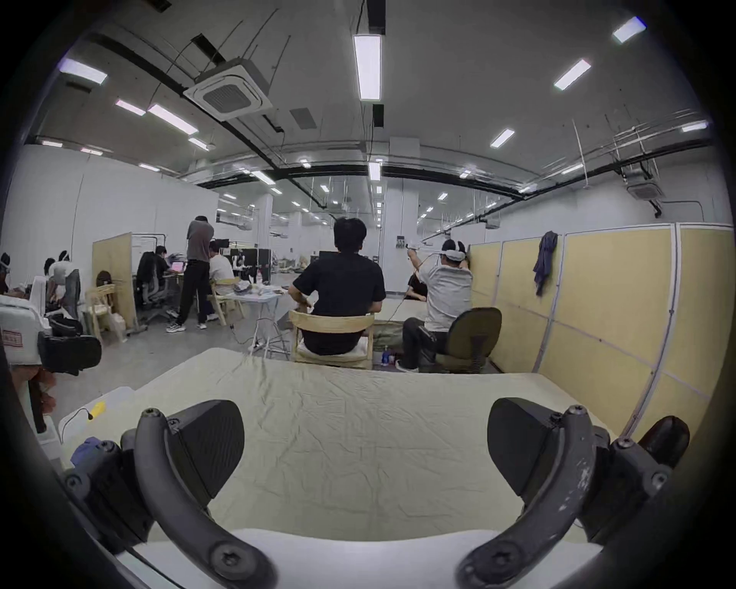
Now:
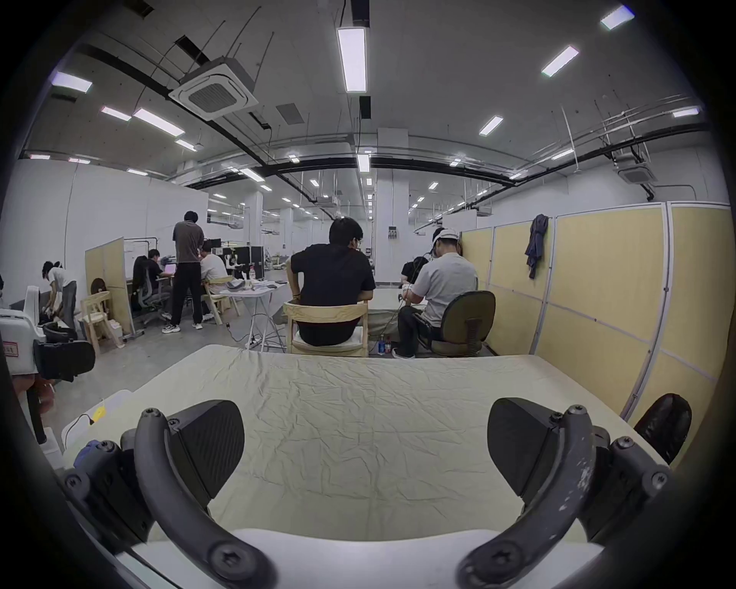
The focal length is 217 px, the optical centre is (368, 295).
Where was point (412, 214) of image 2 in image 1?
[420, 224]
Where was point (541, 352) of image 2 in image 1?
[544, 371]
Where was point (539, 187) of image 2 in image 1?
[548, 201]
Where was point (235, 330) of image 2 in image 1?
[239, 332]
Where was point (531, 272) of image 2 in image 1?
[538, 290]
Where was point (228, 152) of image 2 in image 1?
[240, 153]
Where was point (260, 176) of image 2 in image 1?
[271, 179]
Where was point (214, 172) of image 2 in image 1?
[225, 173]
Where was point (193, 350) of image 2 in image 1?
[195, 349]
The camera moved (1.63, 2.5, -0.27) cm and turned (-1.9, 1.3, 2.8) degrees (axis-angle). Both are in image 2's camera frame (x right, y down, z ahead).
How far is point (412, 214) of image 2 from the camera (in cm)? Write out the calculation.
In image 1: (420, 224)
Lens distortion: small
Without the rotation = (420, 224) rotated by (1.9, -1.3, -2.8) degrees = (412, 214)
Parallax in x = 412 - 412 = 0 px, too small to triangulate
Depth ≈ 777.4 cm
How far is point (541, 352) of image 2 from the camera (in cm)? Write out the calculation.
In image 1: (544, 371)
Lens distortion: too large to triangulate
Depth ≈ 129.2 cm
